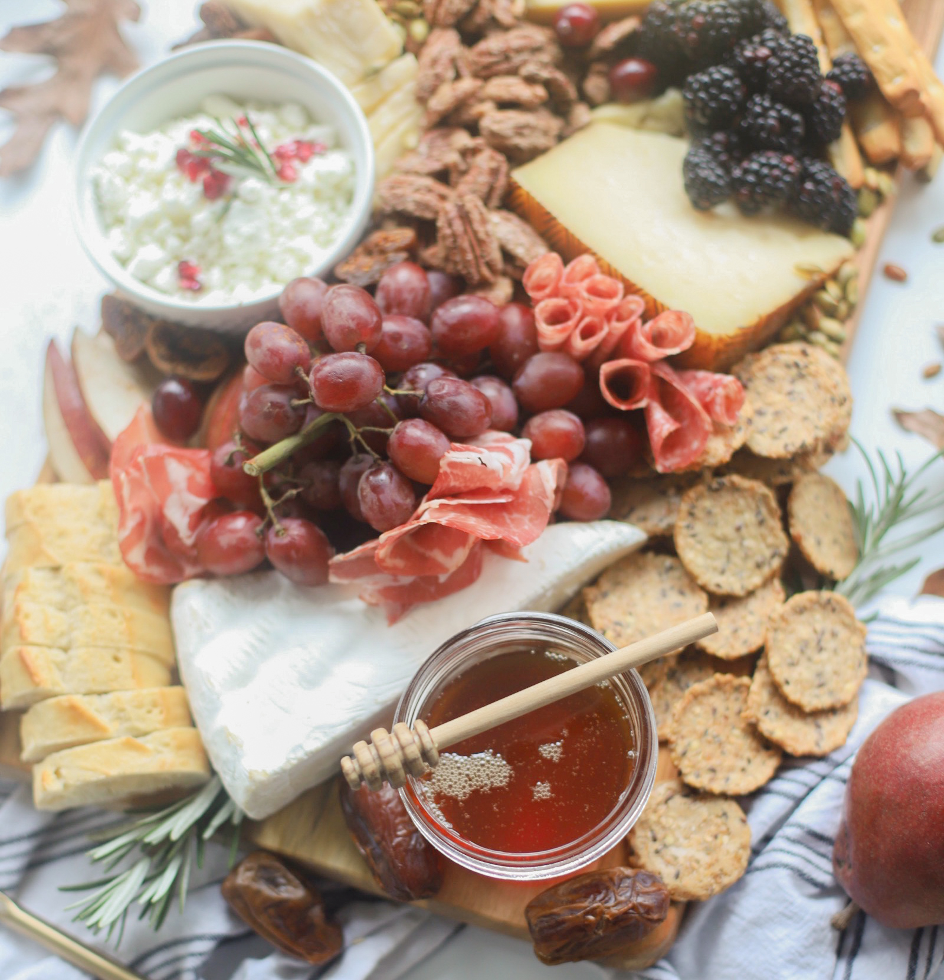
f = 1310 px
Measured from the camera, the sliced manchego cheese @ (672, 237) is 18.7 inches away.
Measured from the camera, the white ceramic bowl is 19.4 inches away.
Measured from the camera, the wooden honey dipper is 14.4 inches away.
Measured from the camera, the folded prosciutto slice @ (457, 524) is 15.8 inches away.
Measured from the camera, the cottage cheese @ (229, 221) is 18.6 inches away.
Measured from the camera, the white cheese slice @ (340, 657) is 17.0 inches away.
